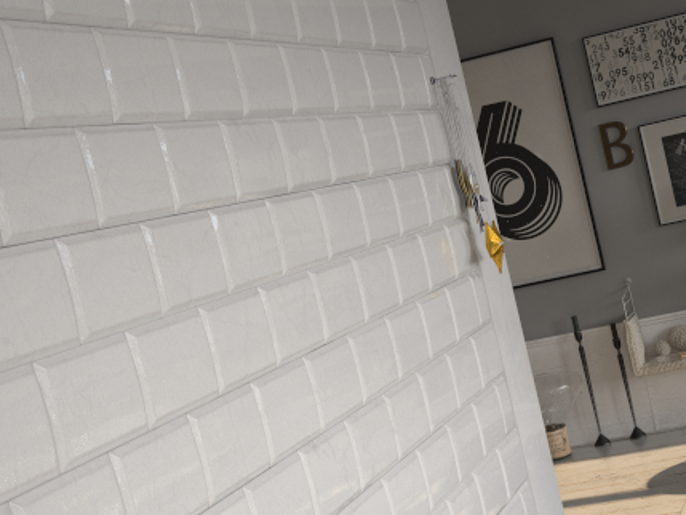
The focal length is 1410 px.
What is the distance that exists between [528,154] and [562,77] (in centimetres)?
44

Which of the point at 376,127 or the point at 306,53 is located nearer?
the point at 306,53

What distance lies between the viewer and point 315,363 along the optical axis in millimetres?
2148

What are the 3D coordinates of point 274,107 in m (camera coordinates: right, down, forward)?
(-0.10, -0.23, 2.21)

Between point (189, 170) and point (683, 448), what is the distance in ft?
17.3

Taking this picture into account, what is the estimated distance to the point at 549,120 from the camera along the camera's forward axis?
7.28 metres

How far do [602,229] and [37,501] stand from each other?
6069 mm

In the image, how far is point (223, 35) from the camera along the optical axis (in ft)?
6.89

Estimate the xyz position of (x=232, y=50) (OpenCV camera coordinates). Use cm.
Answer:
(-16, -30, 211)

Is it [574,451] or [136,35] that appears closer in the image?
[136,35]

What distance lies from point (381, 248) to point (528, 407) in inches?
34.1

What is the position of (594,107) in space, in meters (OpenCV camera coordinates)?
(1.29, -0.77, 7.21)

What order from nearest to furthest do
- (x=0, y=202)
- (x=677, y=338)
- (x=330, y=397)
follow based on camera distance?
(x=0, y=202), (x=330, y=397), (x=677, y=338)

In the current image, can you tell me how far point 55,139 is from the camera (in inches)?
63.4

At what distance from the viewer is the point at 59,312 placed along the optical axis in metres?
1.54

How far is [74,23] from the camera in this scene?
67.6 inches

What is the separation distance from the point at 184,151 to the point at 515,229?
562cm

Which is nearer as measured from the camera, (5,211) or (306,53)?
(5,211)

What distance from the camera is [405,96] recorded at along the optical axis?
112 inches

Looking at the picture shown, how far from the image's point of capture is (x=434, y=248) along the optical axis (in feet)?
9.21

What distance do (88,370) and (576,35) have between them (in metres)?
5.95

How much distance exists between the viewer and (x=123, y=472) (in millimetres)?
1596

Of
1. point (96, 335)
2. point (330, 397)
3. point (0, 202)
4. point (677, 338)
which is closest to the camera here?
point (0, 202)
